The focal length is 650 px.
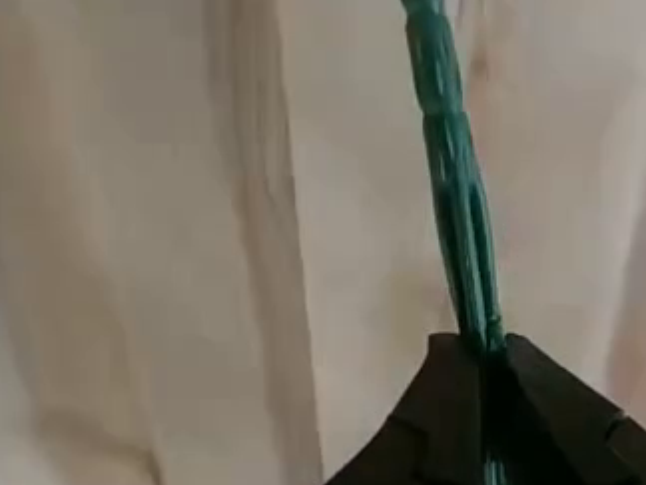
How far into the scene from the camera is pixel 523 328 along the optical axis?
0.576 feet

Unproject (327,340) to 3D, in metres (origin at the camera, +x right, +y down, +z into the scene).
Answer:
(0.002, 0.026, 0.171)

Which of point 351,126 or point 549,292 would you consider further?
point 549,292

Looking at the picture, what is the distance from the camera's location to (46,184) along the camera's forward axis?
5.65 inches

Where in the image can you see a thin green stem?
(443,110)

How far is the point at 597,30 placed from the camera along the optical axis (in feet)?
0.440

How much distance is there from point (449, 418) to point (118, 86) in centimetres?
9.6

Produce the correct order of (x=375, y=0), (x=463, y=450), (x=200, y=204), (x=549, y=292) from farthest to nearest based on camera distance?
(x=549, y=292), (x=200, y=204), (x=375, y=0), (x=463, y=450)

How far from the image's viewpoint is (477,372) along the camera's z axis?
0.284ft

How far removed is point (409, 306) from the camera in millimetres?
168

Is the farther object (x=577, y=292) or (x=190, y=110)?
(x=577, y=292)

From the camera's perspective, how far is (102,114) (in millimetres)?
137

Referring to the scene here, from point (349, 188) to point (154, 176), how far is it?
42 millimetres

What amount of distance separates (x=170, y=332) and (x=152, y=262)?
0.066ft

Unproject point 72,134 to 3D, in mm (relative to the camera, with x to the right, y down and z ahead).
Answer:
(-48, -21, 138)

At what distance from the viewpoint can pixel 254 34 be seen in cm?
13.1

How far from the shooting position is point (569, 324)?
0.176 metres
